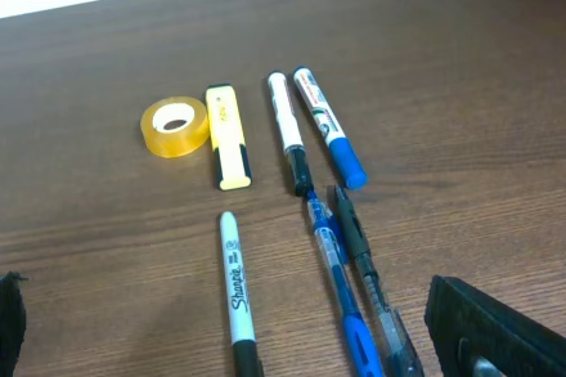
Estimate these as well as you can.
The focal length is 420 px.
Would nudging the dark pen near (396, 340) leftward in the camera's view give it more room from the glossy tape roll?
No
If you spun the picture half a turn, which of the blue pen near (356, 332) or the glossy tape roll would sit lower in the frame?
The glossy tape roll
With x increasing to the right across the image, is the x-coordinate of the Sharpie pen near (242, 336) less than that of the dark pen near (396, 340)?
Yes
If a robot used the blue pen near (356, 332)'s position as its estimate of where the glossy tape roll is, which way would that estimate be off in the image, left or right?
Right
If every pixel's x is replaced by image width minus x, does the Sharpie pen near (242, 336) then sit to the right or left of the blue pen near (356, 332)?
Right
